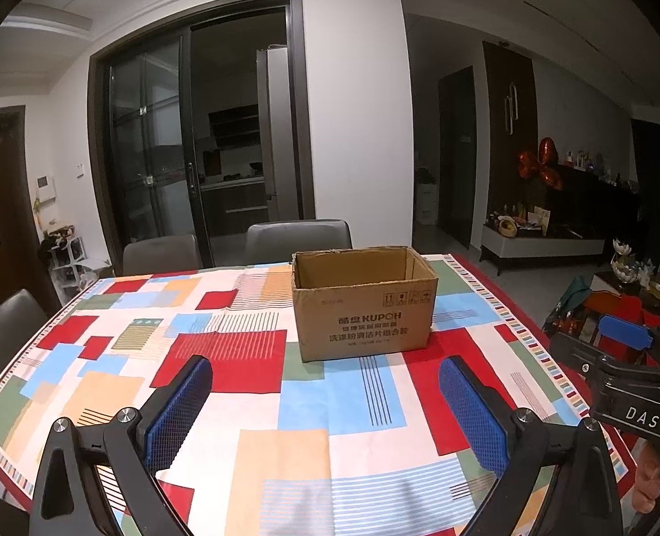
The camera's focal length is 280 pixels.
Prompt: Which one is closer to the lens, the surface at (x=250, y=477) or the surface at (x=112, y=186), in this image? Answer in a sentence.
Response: The nearer one is the surface at (x=250, y=477).

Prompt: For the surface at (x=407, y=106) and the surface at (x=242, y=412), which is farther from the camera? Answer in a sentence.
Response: The surface at (x=407, y=106) lies farther out.

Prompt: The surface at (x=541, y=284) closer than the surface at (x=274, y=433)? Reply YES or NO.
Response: NO

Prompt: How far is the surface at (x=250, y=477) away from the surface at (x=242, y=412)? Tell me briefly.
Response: About 0.11 metres.

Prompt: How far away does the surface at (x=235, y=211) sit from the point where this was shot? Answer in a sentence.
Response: The camera is 3.47 metres from the surface at (x=235, y=211).

